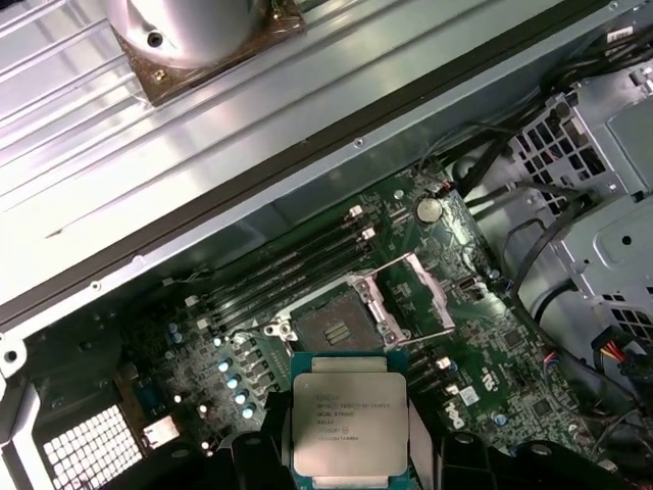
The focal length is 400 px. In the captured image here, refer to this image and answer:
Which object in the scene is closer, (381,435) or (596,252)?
(381,435)

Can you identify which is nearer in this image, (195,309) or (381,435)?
(381,435)

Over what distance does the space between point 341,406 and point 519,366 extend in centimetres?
23.4

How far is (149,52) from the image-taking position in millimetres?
345

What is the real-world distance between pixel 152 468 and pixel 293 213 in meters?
0.213

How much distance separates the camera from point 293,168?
0.186 m

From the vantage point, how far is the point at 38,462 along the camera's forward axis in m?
0.193

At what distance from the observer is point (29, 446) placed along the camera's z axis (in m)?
0.194

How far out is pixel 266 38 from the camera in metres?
0.363

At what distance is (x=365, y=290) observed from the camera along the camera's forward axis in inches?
12.62

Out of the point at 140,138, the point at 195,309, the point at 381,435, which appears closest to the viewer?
the point at 381,435

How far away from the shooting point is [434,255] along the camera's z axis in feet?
1.082

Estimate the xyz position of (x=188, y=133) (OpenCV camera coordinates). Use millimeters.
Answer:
(-127, -107, 370)

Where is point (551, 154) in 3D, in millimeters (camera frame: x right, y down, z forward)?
(169, -72, 300)

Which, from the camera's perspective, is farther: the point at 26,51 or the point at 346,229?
the point at 26,51

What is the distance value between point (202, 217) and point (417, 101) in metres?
0.113

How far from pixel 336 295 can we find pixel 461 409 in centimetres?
13.5

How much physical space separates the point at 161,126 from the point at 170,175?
47 mm

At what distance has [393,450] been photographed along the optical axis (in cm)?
14.4

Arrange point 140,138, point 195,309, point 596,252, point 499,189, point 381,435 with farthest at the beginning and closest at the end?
point 140,138, point 499,189, point 195,309, point 596,252, point 381,435

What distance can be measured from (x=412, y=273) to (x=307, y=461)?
0.208 metres

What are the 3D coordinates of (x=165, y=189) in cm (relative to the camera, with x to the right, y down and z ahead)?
(-14.6, -5.5, 36.7)

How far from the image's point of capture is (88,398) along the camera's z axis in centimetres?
25.5
